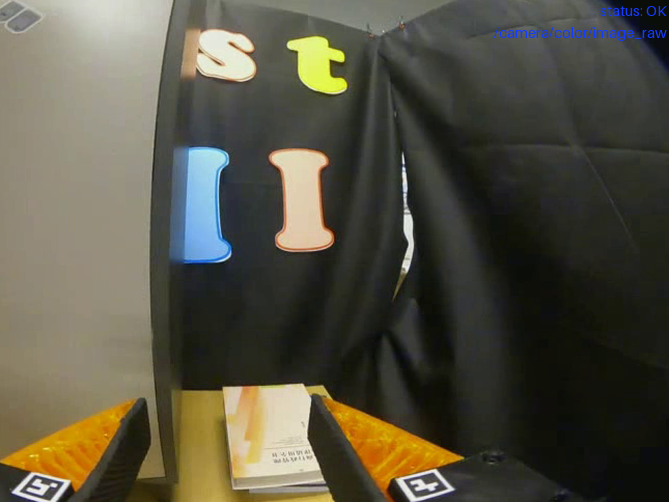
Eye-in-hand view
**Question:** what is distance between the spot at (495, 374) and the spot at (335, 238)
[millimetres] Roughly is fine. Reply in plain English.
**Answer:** That's roughly 586mm.

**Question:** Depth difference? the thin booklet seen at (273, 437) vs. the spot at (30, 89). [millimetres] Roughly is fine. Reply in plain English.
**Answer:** Depth difference is 298mm.

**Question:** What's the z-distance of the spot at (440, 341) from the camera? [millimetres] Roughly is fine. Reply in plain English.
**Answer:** Depth: 798mm.

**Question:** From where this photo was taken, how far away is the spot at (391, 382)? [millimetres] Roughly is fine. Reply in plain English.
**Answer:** Depth: 916mm.

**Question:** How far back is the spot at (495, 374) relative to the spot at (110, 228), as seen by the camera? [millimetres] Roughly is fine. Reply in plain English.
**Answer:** The spot at (495, 374) is farther by 429mm.

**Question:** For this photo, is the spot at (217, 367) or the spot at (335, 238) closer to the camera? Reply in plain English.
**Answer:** Pretty sure it's the spot at (217, 367).

